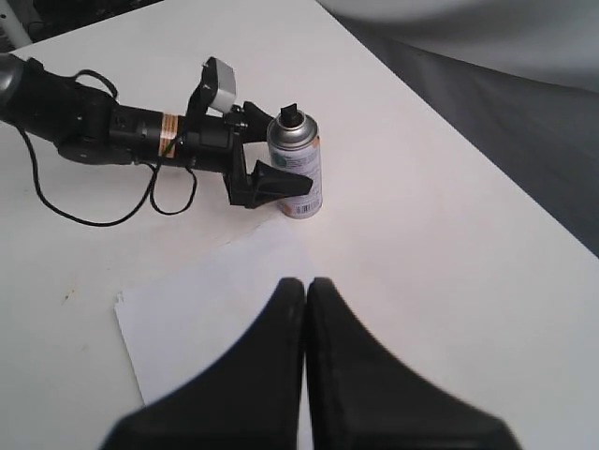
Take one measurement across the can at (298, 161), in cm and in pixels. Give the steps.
True size ≈ 5.4 cm
Edges: (272, 165), (320, 158)
Apparent size = √((320 - 272)² + (165 - 158)²) = 49 px
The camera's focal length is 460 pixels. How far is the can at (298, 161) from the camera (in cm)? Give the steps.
Depth = focal length · true size / apparent size = 460 · 5.4 / 49 = 50.7 cm
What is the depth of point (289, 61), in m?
0.790
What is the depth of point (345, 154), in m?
0.654
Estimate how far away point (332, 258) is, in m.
0.556
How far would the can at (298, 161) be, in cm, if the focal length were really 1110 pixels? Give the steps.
Depth = focal length · true size / apparent size = 1110 · 5.4 / 49 = 122.3 cm
